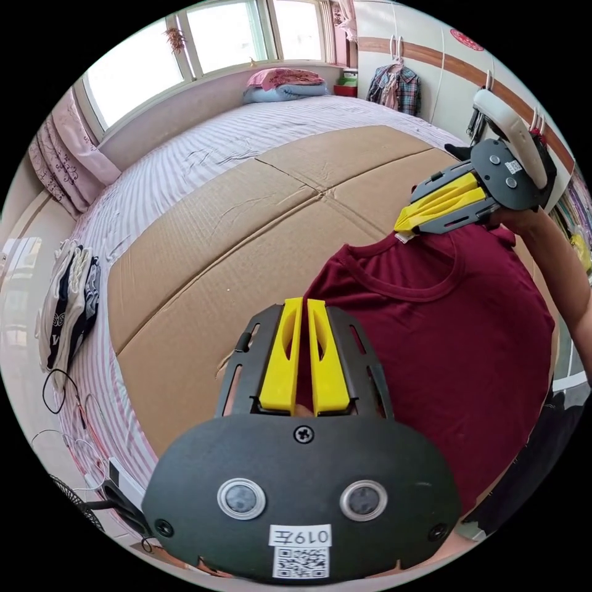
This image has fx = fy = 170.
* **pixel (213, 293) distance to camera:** 11.0 inches
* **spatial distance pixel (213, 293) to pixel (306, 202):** 10.3 inches
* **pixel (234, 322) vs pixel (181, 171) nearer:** pixel (234, 322)
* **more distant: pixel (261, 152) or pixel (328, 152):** pixel (261, 152)
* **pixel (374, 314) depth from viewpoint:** 9.2 inches
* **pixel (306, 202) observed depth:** 13.2 inches
